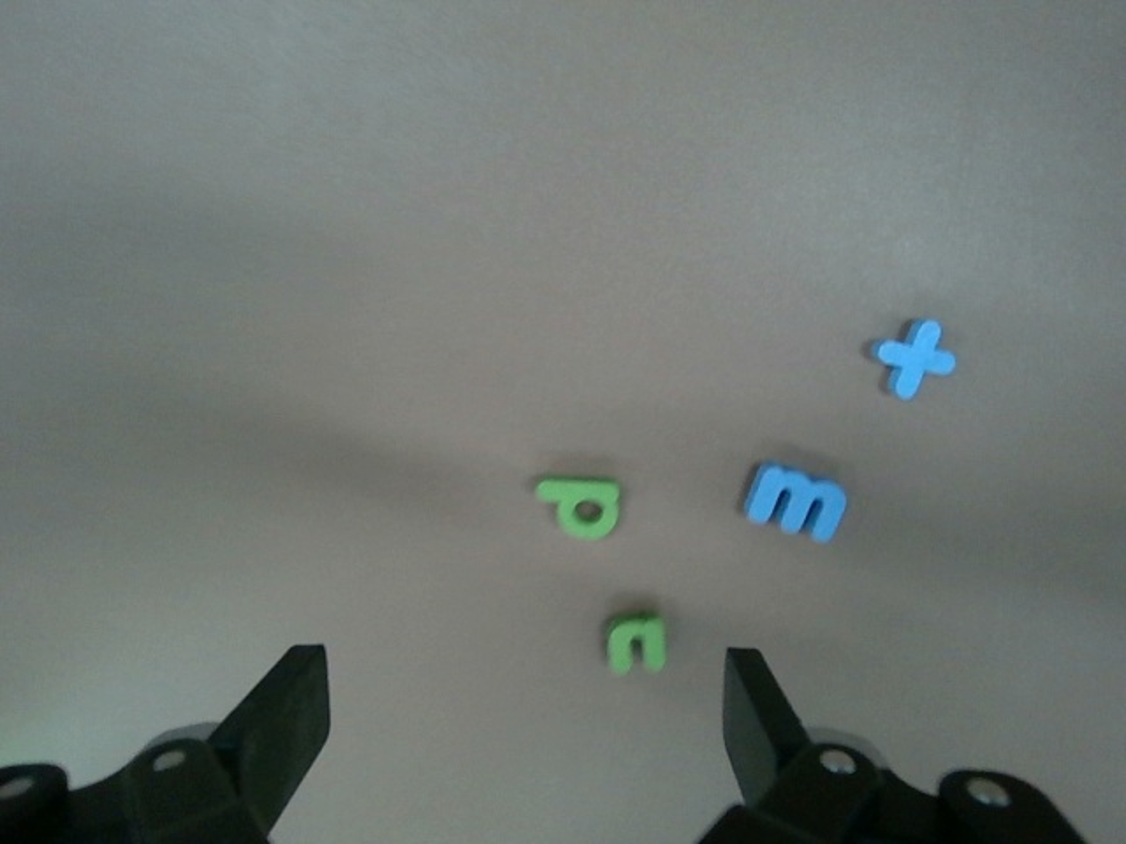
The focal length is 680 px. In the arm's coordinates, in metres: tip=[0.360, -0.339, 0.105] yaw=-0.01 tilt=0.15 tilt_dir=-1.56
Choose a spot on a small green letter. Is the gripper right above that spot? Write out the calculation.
Small green letter: pixel (572, 496)
Spot straight below the gripper: (541, 512)
Gap right in the image ~ 0.013 m
Gap up in the image ~ 0.008 m
Image right, in the arm's axes = (cos(yaw), sin(yaw)) = (cos(-0.01), sin(-0.01)) = (1.000, -0.010)
Image up, in the arm's axes = (-sin(yaw), cos(yaw)) = (0.010, 1.000)
Move = gap right * image right + gap up * image up = 0.013 * (1.000, -0.010) + 0.008 * (0.010, 1.000) = (0.013, 0.008) m
New position = tip + move = (0.360, -0.339) + (0.013, 0.008) = (0.373, -0.331) m
Length of the move = sqrt(0.013**2 + 0.008**2) = 0.015 m
Lined up (within 0.02 m)? 0.015 < 0.02, so yes
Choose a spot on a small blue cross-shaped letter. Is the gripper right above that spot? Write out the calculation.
Small blue cross-shaped letter: pixel (912, 359)
Spot straight below the gripper: (541, 512)
Gap right in the image ~ 0.141 m
Gap up in the image ~ 0.061 m
Image right, in the arm's axes = (cos(yaw), sin(yaw)) = (cos(-0.01), sin(-0.01)) = (1.000, -0.010)
Image up, in the arm's axes = (-sin(yaw), cos(yaw)) = (0.010, 1.000)
Move = gap right * image right + gap up * image up = 0.141 * (1.000, -0.010) + 0.061 * (0.010, 1.000) = (0.142, 0.060) m
New position = tip + move = (0.360, -0.339) + (0.142, 0.060) = (0.502, -0.279) m
Length of the move = sqrt(0.142**2 + 0.060**2) = 0.154 m
Lined up (within 0.02 m)? 0.154 >= 0.02, so no
